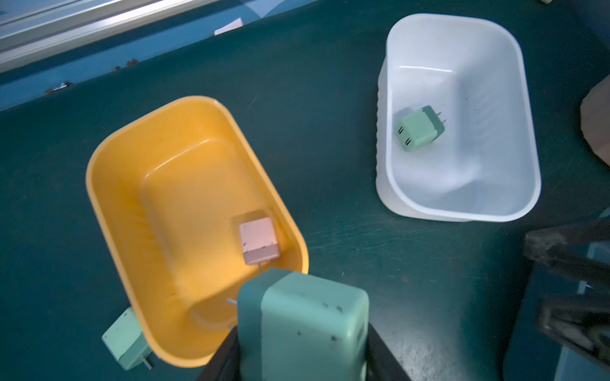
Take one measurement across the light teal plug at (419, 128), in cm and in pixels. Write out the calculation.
Physical size ≈ 4.3 cm
Edge pixels: (411, 113), (427, 143)
Size in pixels = √((427 - 411)² + (143 - 113)²) = 34 px
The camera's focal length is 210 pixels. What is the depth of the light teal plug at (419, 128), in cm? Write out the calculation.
Depth = focal length · physical size / size in pixels = 210 · 4.3 / 34 = 26.6 cm
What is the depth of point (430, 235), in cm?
27.1
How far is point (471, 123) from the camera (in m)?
0.299
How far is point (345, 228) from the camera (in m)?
0.272
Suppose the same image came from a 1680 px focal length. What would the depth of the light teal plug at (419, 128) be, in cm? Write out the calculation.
Depth = focal length · physical size / size in pixels = 1680 · 4.3 / 34 = 212.5 cm
